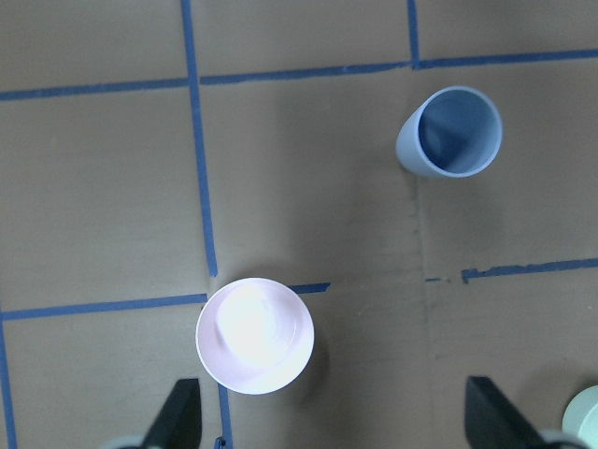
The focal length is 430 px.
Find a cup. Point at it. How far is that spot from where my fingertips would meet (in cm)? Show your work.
Where the fingertips would meet: at (334, 381), depth ~ 16.0 cm
Cup: at (451, 137), depth ~ 45.0 cm
Forward = object depth - fingertip depth = 45.0 - 16.0 = 29.0 cm
Right of the fingertips ~ 14.3 cm
Down from the fingertips ~ -14.8 cm
Distance = sqrt(forward**2 + right**2 + down**2) = sqrt(29.0**2 + 14.3**2 + (-14.8)**2) = 35.6 cm
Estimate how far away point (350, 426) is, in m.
0.49
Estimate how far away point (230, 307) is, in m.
0.47
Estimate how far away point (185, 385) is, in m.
0.14
